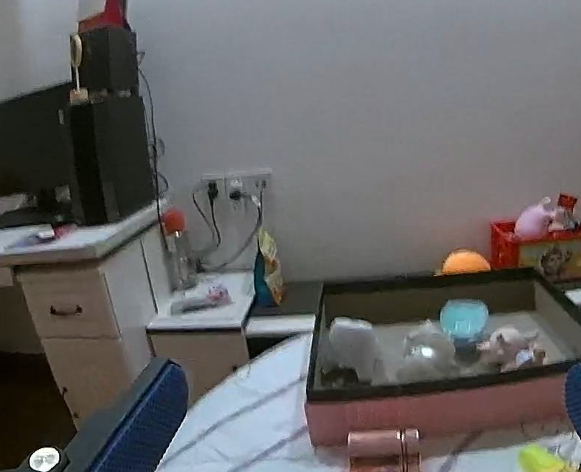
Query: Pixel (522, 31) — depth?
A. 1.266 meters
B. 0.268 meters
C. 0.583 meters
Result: A
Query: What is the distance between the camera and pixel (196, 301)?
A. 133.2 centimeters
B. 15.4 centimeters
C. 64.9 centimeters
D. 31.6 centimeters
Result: A
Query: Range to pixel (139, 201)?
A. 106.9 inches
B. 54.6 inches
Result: B
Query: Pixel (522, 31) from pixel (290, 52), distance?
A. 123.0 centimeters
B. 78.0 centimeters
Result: B
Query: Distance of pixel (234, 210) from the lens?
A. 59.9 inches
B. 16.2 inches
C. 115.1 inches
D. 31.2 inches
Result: A
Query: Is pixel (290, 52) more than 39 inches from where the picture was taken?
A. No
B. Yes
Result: B
